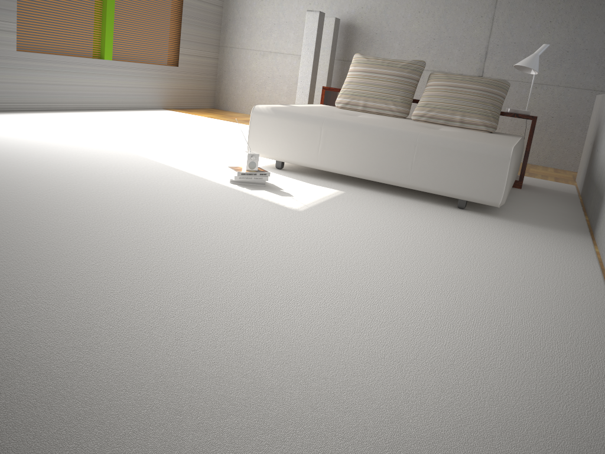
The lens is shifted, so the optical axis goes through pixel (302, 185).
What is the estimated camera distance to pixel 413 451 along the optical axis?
1.26m

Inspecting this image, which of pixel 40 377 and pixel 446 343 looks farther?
pixel 446 343

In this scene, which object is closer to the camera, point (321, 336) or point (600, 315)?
point (321, 336)

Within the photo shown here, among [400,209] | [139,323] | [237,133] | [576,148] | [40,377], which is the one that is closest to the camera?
[40,377]

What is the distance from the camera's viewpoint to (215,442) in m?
1.20

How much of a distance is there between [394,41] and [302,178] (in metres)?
4.36

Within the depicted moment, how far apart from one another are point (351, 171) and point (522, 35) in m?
4.36

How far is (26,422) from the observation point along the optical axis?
46.9 inches

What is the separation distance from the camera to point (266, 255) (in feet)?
8.01

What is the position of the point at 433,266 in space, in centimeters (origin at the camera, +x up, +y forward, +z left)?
(-40, 259, -65)

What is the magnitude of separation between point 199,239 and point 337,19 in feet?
20.1

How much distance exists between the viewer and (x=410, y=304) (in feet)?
6.89

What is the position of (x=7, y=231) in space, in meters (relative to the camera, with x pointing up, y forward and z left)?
(-0.20, 2.32, 1.31)

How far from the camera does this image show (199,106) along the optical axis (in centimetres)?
895

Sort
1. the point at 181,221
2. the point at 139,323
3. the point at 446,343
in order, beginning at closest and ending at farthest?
the point at 139,323 < the point at 446,343 < the point at 181,221

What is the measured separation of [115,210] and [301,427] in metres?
1.88

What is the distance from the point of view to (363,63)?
5531 millimetres

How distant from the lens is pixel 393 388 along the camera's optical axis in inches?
59.5

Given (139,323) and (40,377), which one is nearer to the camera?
(40,377)

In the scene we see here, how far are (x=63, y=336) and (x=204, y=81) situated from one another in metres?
7.77

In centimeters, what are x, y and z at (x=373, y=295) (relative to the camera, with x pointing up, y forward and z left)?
(-45, 214, -29)

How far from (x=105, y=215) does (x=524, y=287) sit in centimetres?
210

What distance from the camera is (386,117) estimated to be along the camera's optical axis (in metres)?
5.09
